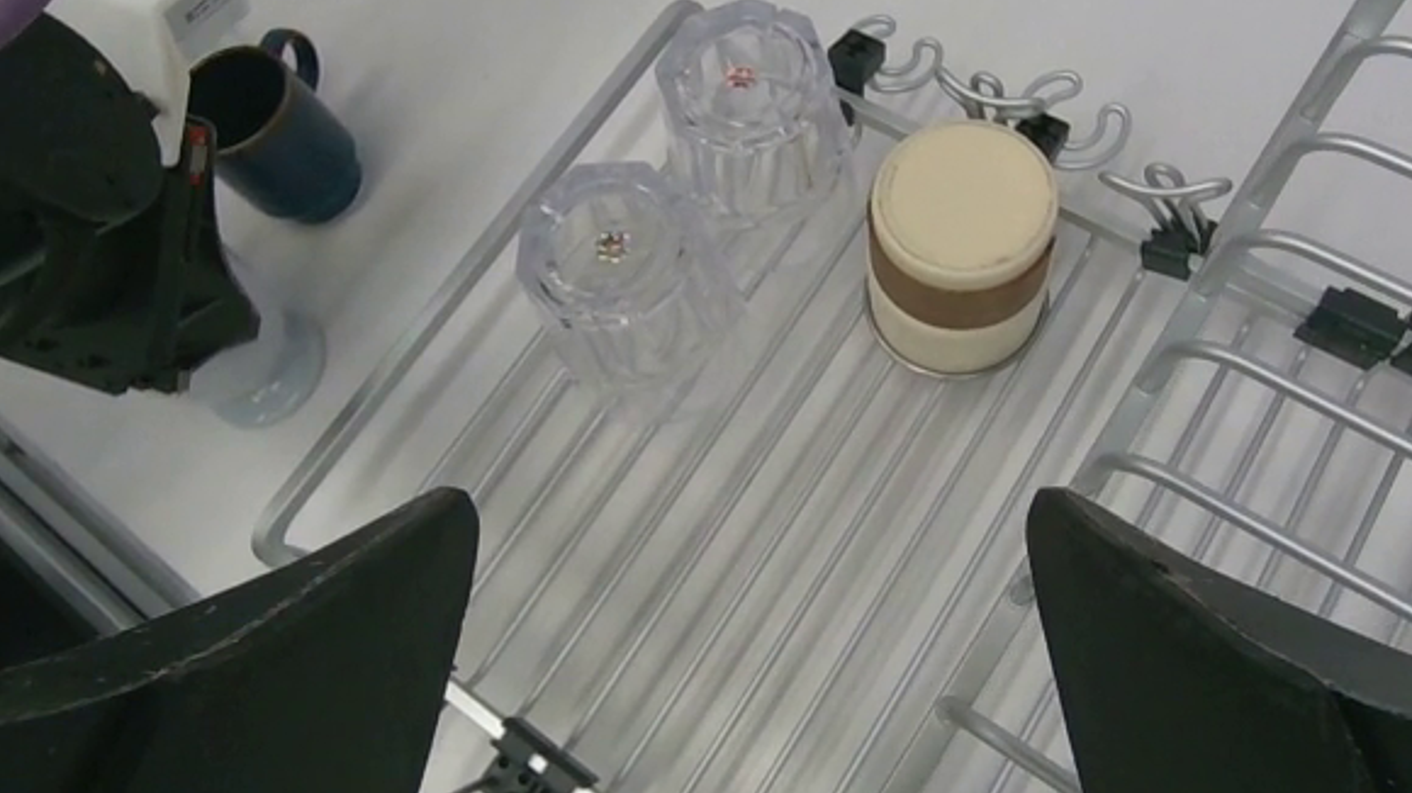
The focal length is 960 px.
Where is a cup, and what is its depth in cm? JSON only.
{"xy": [624, 273], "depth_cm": 33.5}
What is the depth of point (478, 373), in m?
0.474
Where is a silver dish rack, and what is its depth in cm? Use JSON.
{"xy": [760, 614], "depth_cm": 41.4}
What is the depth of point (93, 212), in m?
0.258
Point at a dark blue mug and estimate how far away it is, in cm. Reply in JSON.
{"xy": [283, 152], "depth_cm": 46.1}
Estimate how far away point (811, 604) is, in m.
0.412
